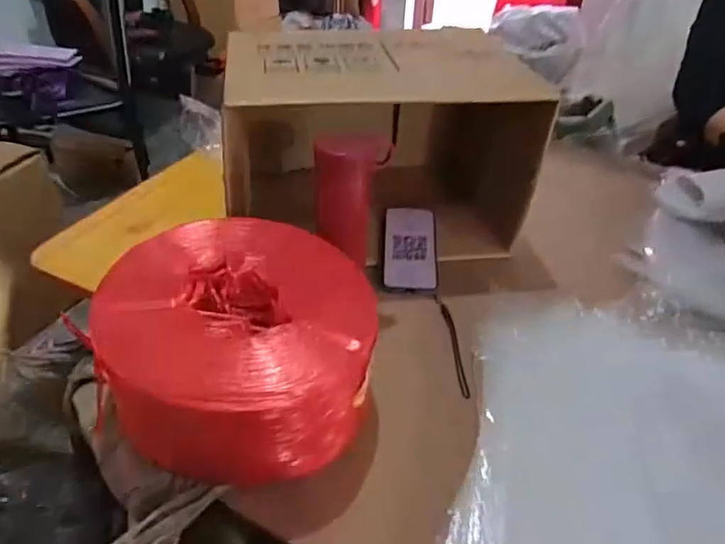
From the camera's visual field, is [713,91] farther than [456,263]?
Yes

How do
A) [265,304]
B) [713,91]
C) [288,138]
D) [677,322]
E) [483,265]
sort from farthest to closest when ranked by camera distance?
[713,91]
[288,138]
[483,265]
[677,322]
[265,304]

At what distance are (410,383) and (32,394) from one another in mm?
515

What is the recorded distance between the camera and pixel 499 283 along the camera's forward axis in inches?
32.77

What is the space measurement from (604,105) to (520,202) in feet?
2.057

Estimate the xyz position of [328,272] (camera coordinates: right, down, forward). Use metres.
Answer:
(-0.037, 0.000, 0.594)

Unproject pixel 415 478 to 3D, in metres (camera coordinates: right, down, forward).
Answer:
(0.053, 0.209, 0.562)

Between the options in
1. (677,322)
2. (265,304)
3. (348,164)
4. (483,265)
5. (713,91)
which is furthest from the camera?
(713,91)

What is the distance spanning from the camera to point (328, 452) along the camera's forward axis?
0.564 metres

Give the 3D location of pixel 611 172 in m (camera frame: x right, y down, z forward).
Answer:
(0.553, -0.222, 1.255)

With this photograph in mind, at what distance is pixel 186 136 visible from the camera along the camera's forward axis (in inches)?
44.43

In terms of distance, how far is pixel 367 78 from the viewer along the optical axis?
71.4 centimetres

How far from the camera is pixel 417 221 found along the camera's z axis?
2.795ft

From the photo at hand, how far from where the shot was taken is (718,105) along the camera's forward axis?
117.8cm

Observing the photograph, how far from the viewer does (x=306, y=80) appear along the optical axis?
0.696 meters

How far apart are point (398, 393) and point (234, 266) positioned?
23.6cm

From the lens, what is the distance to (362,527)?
508 millimetres

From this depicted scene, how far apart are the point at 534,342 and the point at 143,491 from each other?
0.449m

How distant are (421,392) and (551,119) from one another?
1.278ft

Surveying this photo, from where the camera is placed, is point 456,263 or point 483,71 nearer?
point 483,71

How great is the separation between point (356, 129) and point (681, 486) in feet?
2.421

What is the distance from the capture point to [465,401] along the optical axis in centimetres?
63.5

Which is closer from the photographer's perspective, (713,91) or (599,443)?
(599,443)
